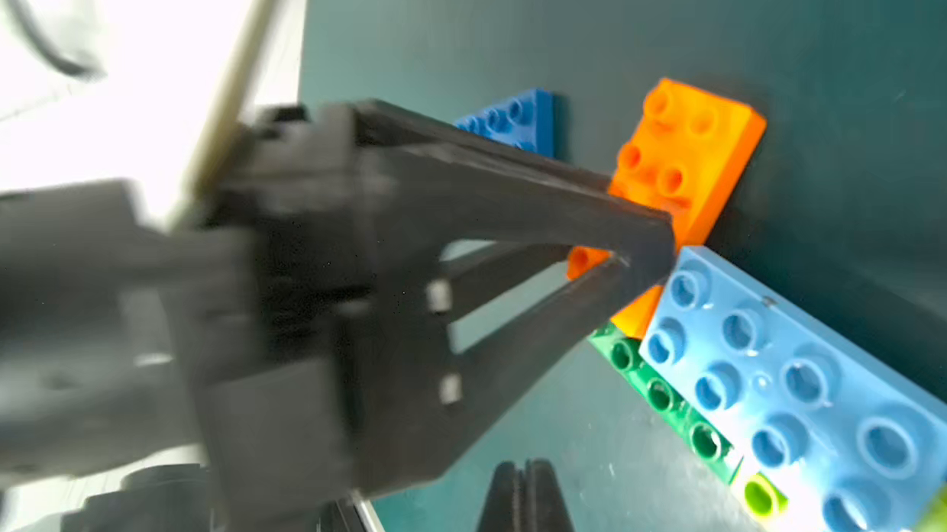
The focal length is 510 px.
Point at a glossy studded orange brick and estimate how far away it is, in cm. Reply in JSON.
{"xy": [685, 156], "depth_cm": 14.2}
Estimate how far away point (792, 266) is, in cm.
13.0
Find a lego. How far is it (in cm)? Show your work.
Location: (848, 436)
Edges: (754, 460), (837, 334)
Size in pixels = sqrt((837 - 754)^2 + (460 - 334)^2) = 151 px
Physical size: about 3.2 cm
Distance from the camera = focal length * physical size / size in pixels = 510 * 3.2 / 151 = 10.8 cm
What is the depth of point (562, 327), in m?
0.121
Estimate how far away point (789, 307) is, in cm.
11.4
